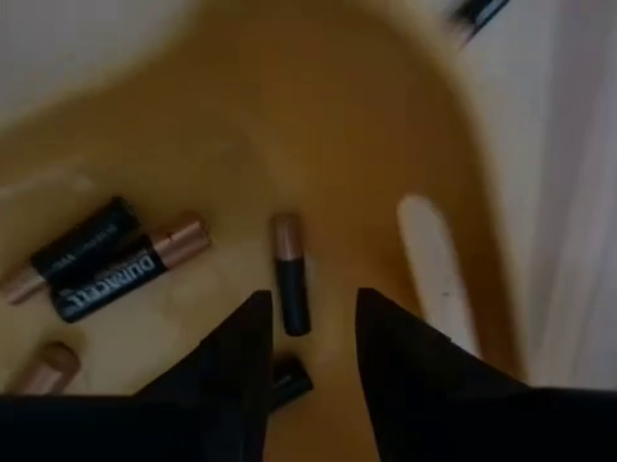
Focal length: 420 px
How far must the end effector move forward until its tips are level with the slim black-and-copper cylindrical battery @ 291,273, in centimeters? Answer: 3 cm
